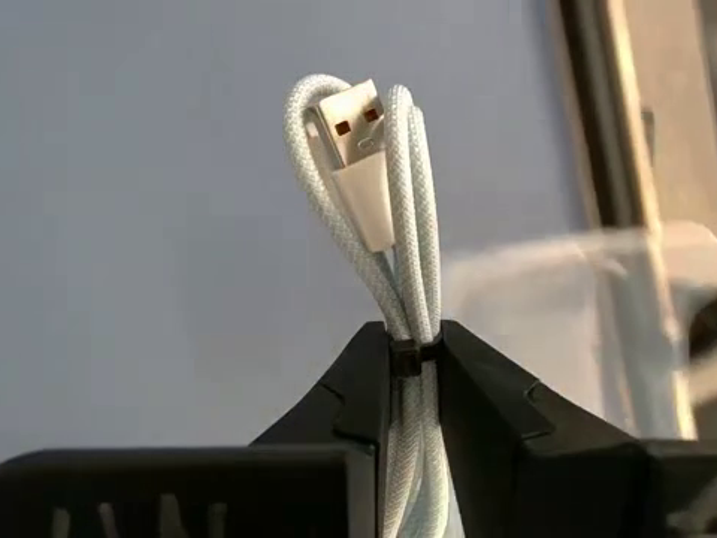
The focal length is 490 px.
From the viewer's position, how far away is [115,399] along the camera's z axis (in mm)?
250

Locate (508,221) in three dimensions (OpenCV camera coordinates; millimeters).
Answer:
(89, -28, 287)

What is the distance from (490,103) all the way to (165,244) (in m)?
0.190

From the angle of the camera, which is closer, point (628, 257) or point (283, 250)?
point (283, 250)

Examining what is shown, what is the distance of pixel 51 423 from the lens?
0.244 meters

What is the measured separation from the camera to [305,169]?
3.79 inches

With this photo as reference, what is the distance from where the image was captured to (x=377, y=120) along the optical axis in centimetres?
10.3

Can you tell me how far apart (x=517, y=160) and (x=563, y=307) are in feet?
0.306

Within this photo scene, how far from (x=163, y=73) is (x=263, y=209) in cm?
7.7

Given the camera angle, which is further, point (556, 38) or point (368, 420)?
point (556, 38)

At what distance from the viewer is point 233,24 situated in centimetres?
23.1

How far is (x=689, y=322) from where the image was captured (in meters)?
0.302

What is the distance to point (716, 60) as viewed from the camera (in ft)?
4.174

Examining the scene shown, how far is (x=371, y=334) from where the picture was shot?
0.098 metres

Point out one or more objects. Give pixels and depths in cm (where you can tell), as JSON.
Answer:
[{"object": "plug", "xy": [359, 144], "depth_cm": 10.3}, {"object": "white folded USB-C cable", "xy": [375, 196]}]

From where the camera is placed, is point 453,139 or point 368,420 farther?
point 453,139

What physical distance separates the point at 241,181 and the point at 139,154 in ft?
0.156

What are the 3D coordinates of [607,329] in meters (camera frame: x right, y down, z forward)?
(0.157, 0.038, 0.303)
